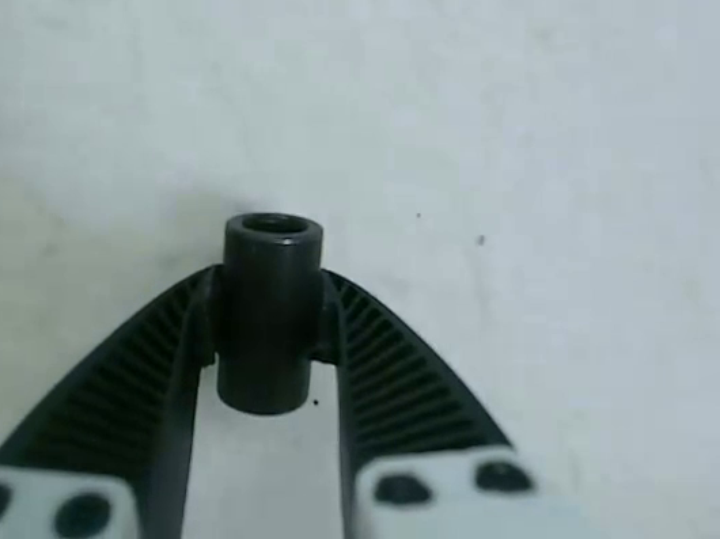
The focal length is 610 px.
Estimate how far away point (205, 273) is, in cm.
12.8
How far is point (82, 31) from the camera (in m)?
0.133
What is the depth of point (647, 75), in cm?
12.9
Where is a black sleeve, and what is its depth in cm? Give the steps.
Location: (266, 319)
Edge pixels: (268, 213), (268, 414)
Span in the image = 414 - 213 = 201 px
Actual span ~ 4.1 cm
Depth = focal length * actual span / span in the image = 610 * 4.1 / 201 = 12.4 cm
